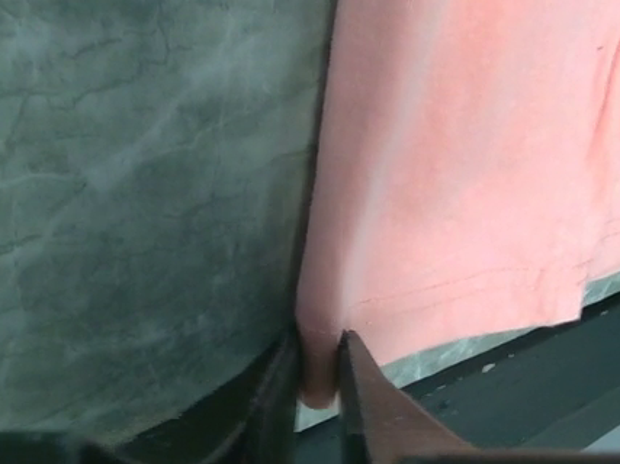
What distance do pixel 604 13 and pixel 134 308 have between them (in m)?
0.142

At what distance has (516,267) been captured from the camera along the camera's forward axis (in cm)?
17.8

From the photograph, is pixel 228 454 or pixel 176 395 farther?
pixel 176 395

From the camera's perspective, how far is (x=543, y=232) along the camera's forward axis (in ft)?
0.584

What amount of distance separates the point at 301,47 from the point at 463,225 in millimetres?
71

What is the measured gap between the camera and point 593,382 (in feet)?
0.930

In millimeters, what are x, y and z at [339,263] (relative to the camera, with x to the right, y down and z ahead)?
(7, 8, 136)

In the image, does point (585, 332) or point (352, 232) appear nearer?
point (352, 232)

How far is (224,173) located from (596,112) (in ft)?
0.386

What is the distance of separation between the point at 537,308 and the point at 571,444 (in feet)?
0.552

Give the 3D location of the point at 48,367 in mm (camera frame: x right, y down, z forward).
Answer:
(-53, 28, 117)

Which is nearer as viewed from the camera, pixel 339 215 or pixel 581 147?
pixel 339 215

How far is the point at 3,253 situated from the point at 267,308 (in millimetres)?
61

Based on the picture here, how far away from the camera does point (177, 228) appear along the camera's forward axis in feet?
0.389

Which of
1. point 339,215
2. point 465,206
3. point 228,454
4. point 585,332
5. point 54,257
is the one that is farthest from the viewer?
point 585,332

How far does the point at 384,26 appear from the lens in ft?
0.381

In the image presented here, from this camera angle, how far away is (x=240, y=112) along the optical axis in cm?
11.5

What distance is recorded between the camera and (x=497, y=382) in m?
0.227

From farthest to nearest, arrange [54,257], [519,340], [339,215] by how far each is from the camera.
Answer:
[519,340], [339,215], [54,257]

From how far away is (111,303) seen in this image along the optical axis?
11.8 centimetres

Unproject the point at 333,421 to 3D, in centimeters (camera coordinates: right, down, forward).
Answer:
(0.8, 6.1, 18.0)

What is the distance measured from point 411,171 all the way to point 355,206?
1.9 centimetres

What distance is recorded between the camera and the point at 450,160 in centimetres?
14.5
